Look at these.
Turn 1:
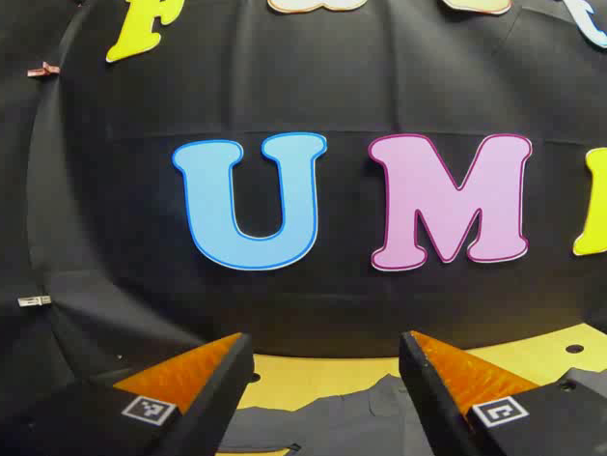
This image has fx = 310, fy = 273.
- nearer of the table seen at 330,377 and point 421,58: point 421,58
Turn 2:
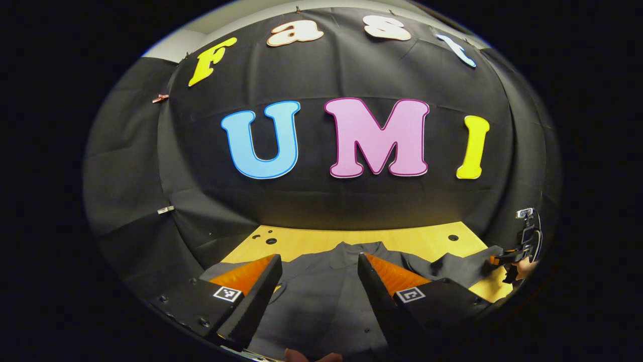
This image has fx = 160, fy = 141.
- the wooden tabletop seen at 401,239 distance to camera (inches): 24
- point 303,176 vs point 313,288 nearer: point 313,288
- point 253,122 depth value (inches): 21
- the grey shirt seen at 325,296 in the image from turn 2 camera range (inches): 13
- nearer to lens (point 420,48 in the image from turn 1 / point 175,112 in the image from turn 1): point 420,48 in the image from turn 1
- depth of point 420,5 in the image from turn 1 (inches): 20
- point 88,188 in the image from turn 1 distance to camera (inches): 26
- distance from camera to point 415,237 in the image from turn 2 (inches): 24
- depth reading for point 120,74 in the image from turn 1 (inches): 23
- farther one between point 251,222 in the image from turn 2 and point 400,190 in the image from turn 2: point 251,222 in the image from turn 2
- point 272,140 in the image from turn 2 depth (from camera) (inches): 22
